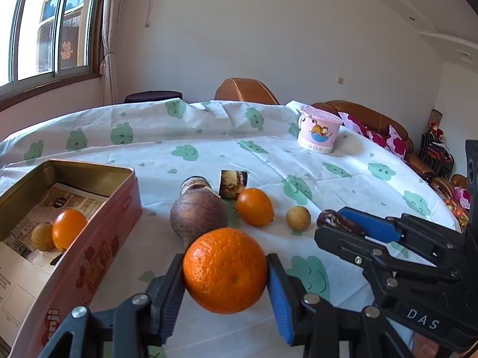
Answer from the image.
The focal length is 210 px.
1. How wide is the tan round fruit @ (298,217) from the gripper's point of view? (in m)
Somewhere near 0.026 m.
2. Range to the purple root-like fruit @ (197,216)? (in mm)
159 mm.
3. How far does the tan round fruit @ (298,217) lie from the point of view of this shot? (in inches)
It's roughly 8.1 in from the lens.
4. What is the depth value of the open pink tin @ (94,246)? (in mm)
Approximately 128 mm.
